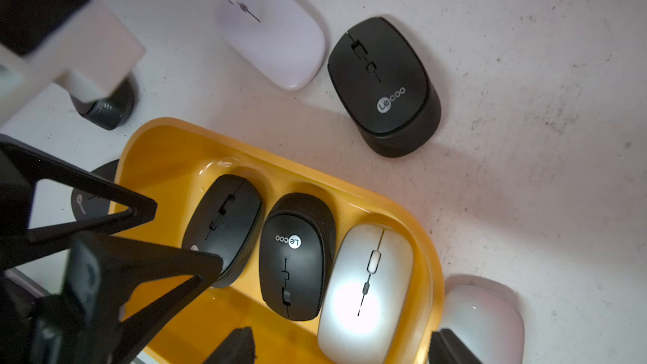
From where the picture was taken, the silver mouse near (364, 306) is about 7.2 inches away.
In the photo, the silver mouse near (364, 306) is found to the right of the gripper.
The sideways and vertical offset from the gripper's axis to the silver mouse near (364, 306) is 0.4 inches right and 2.3 inches down.
